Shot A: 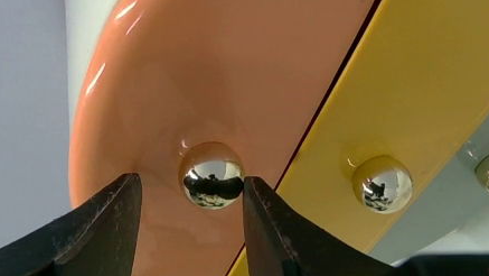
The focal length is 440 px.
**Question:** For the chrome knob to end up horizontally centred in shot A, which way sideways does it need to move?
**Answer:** Left

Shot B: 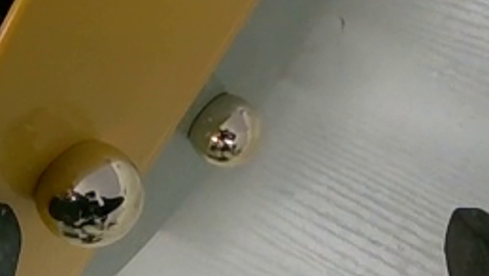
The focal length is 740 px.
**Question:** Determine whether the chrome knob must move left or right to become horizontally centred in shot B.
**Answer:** Right

